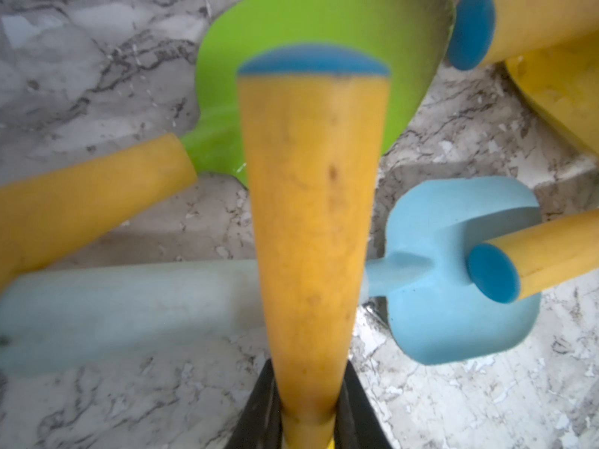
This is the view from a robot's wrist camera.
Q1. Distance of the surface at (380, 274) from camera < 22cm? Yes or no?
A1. Yes

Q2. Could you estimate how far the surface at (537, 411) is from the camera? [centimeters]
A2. Approximately 13.1cm

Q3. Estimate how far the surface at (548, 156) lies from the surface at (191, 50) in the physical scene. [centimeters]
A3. Approximately 18.0cm

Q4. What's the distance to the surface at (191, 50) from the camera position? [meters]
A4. Approximately 0.099m

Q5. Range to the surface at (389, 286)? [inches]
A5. Approximately 4.0in

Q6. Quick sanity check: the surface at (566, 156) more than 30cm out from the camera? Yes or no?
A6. No

